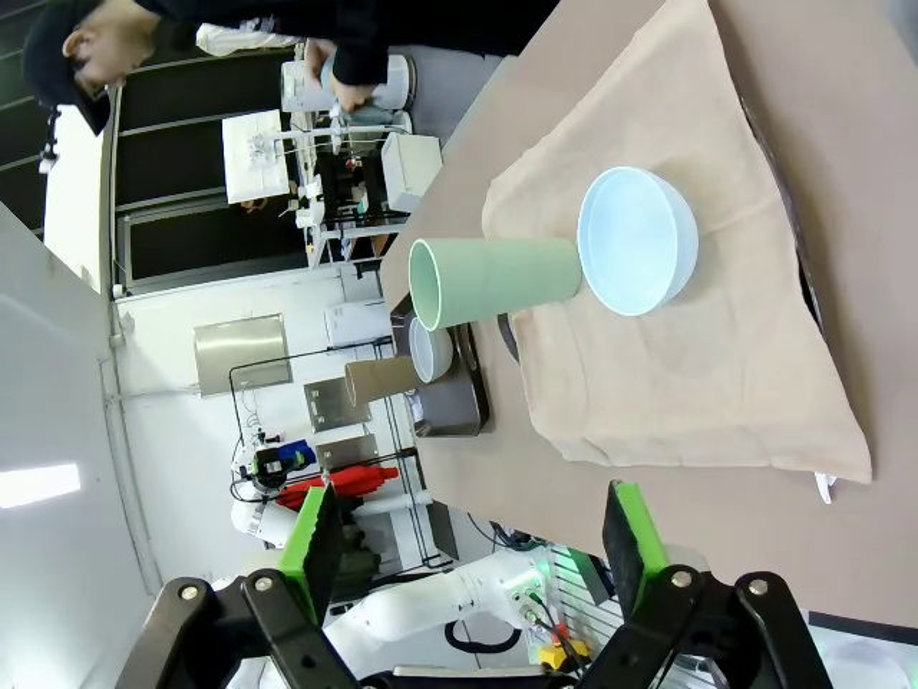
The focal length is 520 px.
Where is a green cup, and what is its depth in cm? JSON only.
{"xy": [495, 280], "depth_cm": 46.3}
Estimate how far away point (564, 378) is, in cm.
56.6
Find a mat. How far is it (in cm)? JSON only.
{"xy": [689, 361], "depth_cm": 39.0}
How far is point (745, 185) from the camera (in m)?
0.310
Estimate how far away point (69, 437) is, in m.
2.809
